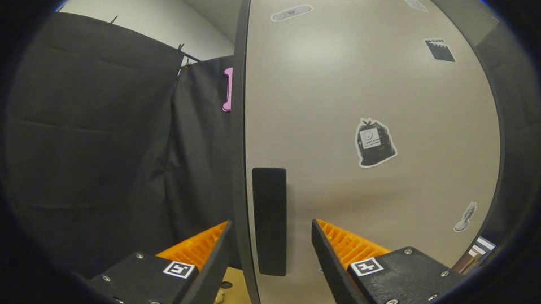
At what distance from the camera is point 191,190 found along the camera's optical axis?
3.308 feet

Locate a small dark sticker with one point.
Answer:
(440, 51)

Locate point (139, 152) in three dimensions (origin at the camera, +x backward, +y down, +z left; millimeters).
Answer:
(-920, 11, 792)

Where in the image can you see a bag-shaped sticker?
[374, 142]

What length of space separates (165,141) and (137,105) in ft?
1.118

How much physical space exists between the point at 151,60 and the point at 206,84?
483 mm

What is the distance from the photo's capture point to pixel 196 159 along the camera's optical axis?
40.65 inches

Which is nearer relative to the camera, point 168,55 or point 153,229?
point 153,229

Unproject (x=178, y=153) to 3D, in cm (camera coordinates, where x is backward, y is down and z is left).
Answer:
(-106.3, 1.4, 58.0)

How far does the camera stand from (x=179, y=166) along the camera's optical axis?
104.3 cm

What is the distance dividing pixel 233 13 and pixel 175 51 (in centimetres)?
131.4

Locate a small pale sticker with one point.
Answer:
[466, 217]

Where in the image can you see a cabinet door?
(361, 102)

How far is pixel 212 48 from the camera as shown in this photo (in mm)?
2028

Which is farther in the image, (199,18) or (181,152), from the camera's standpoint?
(199,18)

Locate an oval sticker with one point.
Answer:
(291,13)

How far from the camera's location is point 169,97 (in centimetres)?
116.0

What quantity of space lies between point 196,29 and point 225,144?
191.6 cm

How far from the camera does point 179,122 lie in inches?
43.11

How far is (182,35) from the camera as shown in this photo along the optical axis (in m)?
1.462

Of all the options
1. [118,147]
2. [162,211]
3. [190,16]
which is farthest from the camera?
[190,16]

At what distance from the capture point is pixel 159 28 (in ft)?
3.690
